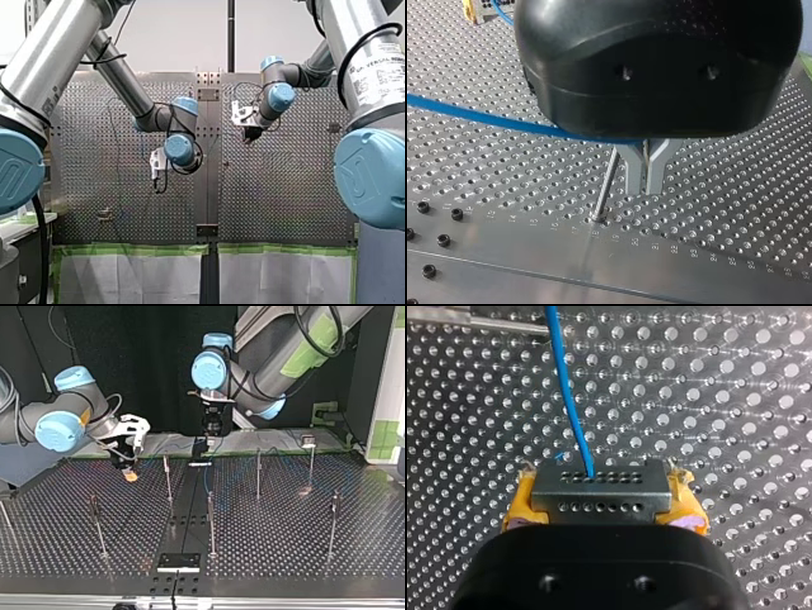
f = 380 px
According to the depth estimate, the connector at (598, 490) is twelve centimetres from the camera.
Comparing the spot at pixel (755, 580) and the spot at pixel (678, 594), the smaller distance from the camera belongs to the spot at pixel (678, 594).
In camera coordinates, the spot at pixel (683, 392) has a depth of twenty-eight centimetres.
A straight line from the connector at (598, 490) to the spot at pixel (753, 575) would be twenty-two centimetres long.
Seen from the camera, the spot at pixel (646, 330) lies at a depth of twenty-eight centimetres.
